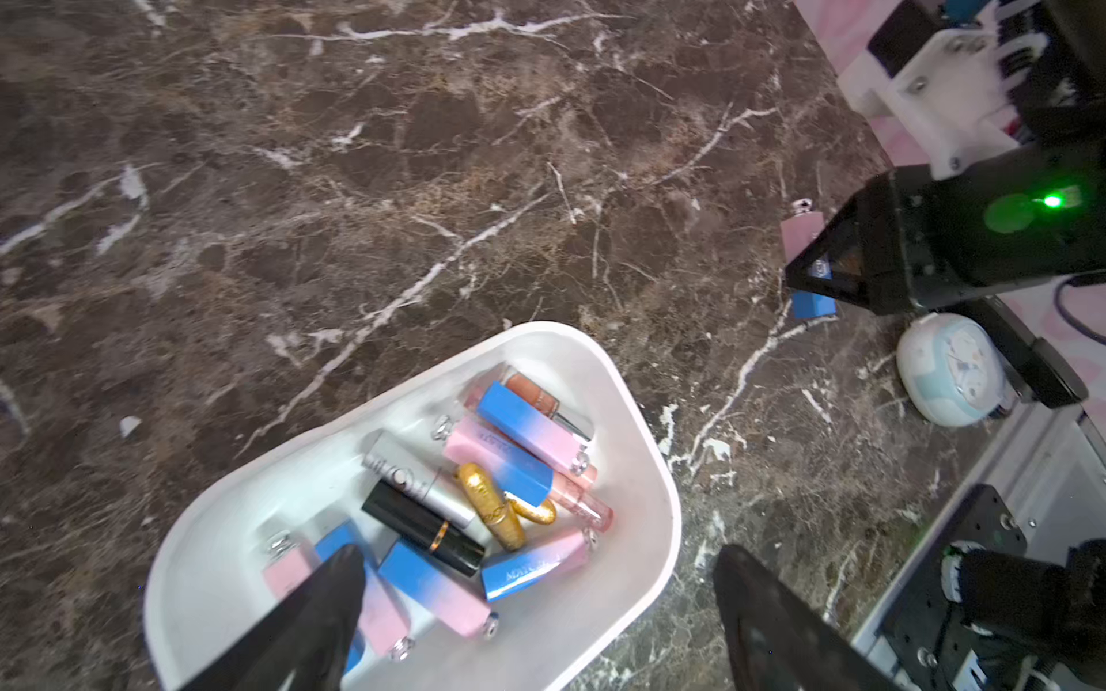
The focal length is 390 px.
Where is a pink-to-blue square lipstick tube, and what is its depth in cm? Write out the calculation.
Pixel: (512, 572)
Edges: (482, 583), (596, 540)
Size in the image = √((596 - 482)² + (583 - 540)²) = 122 px
Actual size ≈ 7.9 cm
Distance from the camera = focal length × actual size / size in the image = 390 × 7.9 / 122 = 25.3 cm
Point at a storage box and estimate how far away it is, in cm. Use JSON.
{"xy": [305, 485], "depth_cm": 23.3}
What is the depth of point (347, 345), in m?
0.261
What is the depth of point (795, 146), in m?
0.421
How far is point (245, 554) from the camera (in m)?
0.218
